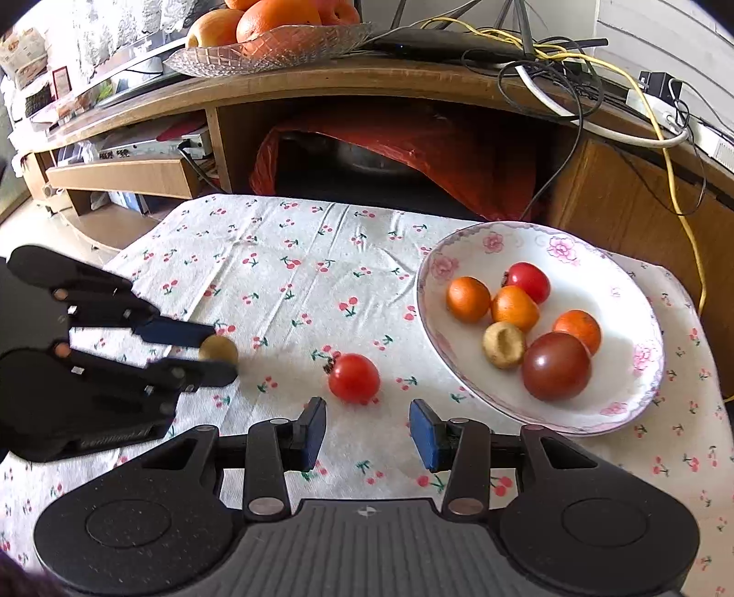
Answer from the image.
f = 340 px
How wide should I open the fingers to get around the red tomato-like fruit at x=353, y=378?
(a) 1.4 cm
(b) 2.9 cm
(c) 11.9 cm
(d) 5.9 cm
b
Depth of the wooden desk at x=367, y=77 from the viewer?
(a) 23.3 cm
(b) 7.1 cm
(c) 12.8 cm
a
Which has the larger depth value, the red tomato-like fruit at x=353, y=378 or the white flowered bowl at x=464, y=256?
(a) the white flowered bowl
(b) the red tomato-like fruit
a
